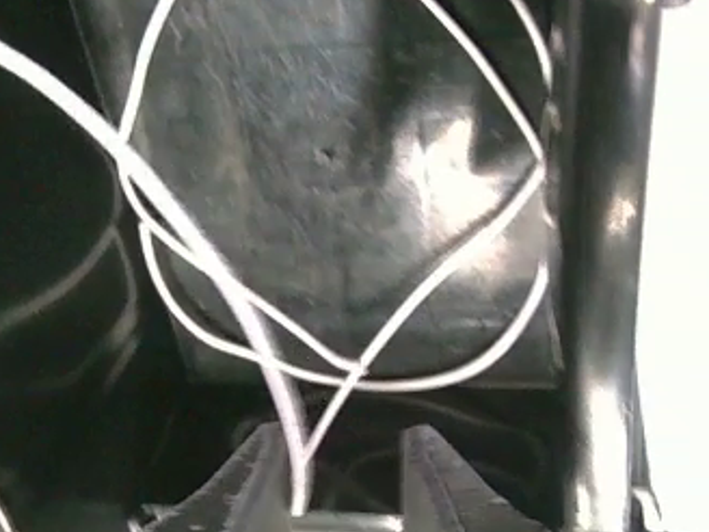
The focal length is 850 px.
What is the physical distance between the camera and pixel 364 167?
18.6 cm

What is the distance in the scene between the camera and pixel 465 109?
0.175 meters

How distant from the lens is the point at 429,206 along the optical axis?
7.42 inches

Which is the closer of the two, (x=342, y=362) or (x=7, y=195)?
(x=7, y=195)

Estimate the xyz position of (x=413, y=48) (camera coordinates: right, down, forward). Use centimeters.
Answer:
(1.2, -4.2, 17.1)

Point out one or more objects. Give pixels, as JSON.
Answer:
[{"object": "white cable", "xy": [139, 76]}]

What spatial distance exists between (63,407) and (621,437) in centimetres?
11.3

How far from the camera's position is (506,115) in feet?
0.571

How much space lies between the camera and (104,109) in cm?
18.9

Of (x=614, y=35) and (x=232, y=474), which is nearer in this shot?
(x=614, y=35)

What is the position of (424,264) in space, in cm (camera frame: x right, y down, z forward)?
(1.6, 0.0, 19.6)

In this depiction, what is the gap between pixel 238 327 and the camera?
0.214 meters

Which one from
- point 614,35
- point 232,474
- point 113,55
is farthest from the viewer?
point 113,55

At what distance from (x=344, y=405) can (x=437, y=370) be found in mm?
26

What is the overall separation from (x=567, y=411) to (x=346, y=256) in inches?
3.49

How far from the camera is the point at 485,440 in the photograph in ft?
0.649

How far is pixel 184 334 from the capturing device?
218 millimetres

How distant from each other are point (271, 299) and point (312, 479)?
45 millimetres
